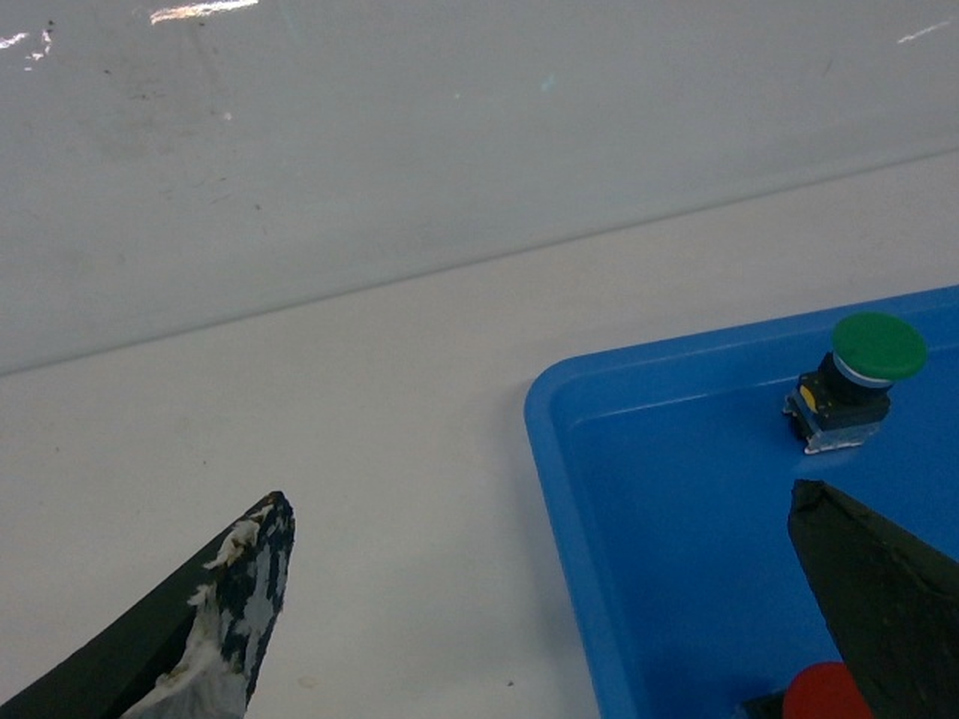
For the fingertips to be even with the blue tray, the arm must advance 0.184 metres.
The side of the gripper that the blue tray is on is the right.
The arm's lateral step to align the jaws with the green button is 0.160 metres to the right.
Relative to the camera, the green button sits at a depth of 0.267 metres.
